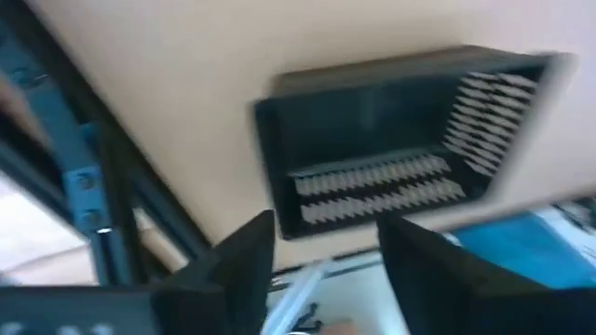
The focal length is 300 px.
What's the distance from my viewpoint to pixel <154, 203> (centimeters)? It's about 26.1 centimeters away.
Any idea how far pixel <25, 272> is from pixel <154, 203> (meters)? About 0.183 meters apart.
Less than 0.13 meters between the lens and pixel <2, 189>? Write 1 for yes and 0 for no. 0
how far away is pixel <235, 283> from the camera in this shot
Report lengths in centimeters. Close to 6.2 centimeters.
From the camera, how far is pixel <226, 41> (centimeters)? It's roughly 18.5 centimeters from the lens.
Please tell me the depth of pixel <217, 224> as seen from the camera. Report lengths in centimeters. I'd say 30.6 centimeters.
